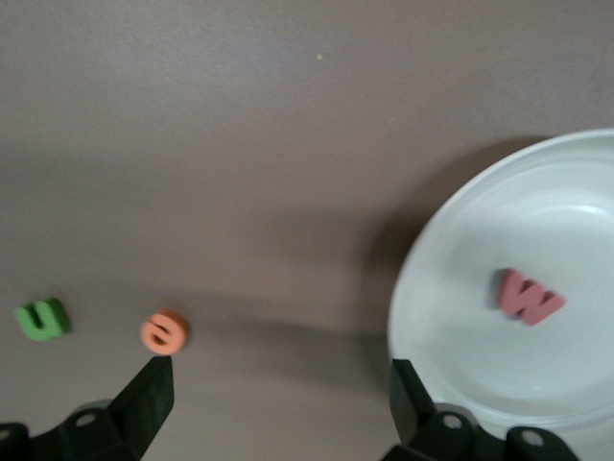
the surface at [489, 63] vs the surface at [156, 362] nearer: surface at [156, 362]
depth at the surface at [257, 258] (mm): 218
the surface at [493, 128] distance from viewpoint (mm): 196
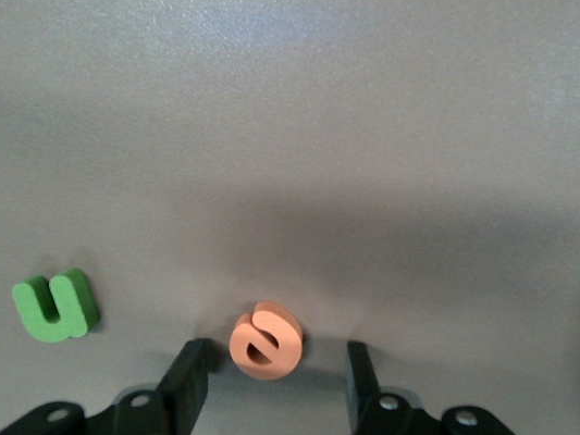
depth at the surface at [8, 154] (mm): 147
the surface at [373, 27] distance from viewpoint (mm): 128
